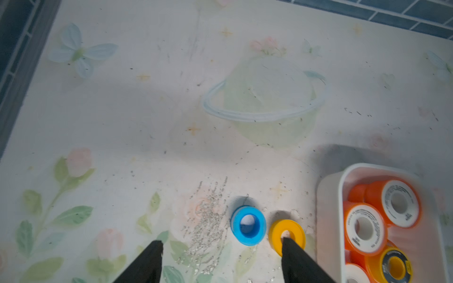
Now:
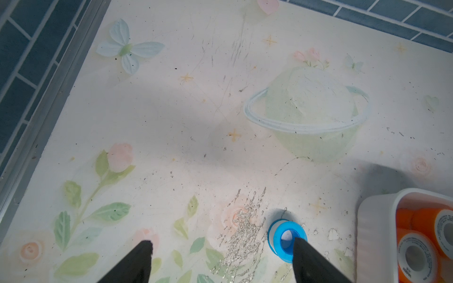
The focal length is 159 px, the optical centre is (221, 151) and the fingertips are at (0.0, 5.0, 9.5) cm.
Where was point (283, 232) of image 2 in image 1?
[242, 217]
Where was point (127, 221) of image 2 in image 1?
[90, 223]
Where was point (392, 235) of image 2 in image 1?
[340, 210]
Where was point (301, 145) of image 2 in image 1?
[260, 133]
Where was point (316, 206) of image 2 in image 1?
[277, 190]
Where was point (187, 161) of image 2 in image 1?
[148, 159]
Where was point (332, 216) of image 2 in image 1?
[292, 198]
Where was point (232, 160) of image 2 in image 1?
[193, 154]
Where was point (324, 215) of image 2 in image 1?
[285, 198]
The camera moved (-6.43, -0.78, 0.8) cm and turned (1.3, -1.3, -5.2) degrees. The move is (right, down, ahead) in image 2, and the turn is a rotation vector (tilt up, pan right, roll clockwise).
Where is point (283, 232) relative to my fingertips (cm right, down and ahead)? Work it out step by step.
In image 1: (242, 217)
Lens distortion: small
Without the rotation = (242, 217) rotated by (-1.3, 1.3, 5.2) degrees = (240, 223)
Shift in x = 240 - 283 = -43 px
Pixels from centre = 240 - 221 = 19 px
Depth = (focal length * move right - pixels from centre * move ahead) / shift = (159 * (-6.43) - 19 * 0.8) / (-43) = (-1022.37 - 15.2) / (-43) = -1037.57 / (-43) = 24.1 cm
Right of the camera ≈ 9.4 cm
Down from the camera ≈ 11.6 cm
From the fingertips = (right, down, depth) - fingertips = (9.4, 11.6, 24.1) - (0.0, 5.0, 9.5) = (9.4, 6.6, 14.6) cm
Between the fingers? no
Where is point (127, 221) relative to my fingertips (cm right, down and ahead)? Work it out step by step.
In image 1: (90, 223)
Lens distortion: small
Without the rotation = (90, 223) rotated by (-1.3, 1.3, 5.2) degrees = (89, 214)
Shift in x = 89 - 127 = -38 px
Pixels from centre = 89 - 221 = -132 px
Depth = (focal length * move right - pixels from centre * move ahead) / shift = (159 * (-6.43) - (-132) * 0.8) / (-38) = (-1022.37 - (-105.6)) / (-38) = -916.77 / (-38) = 24.1 cm
Right of the camera ≈ -14.2 cm
Down from the camera ≈ 9.9 cm
From the fingertips = (right, down, depth) - fingertips = (-14.2, 9.9, 24.1) - (0.0, 5.0, 9.5) = (-14.2, 4.9, 14.6) cm
Between the fingers? no
